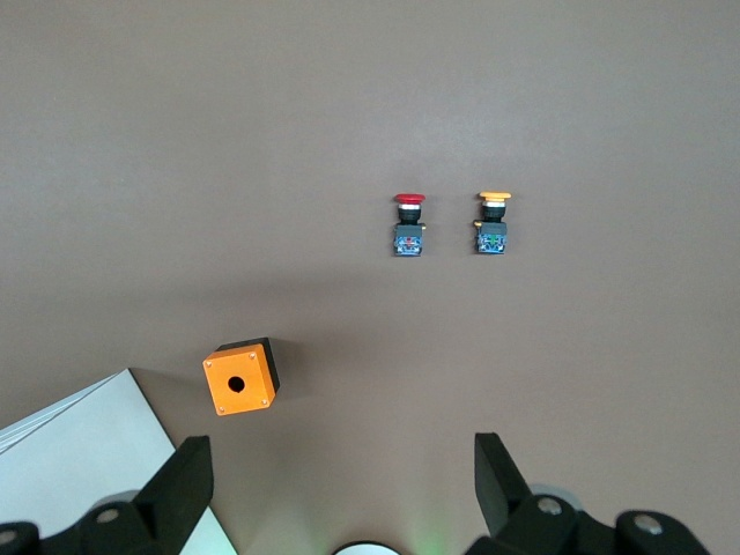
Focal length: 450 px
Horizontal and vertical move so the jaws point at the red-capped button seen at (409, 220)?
6.2 cm right and 8.7 cm up

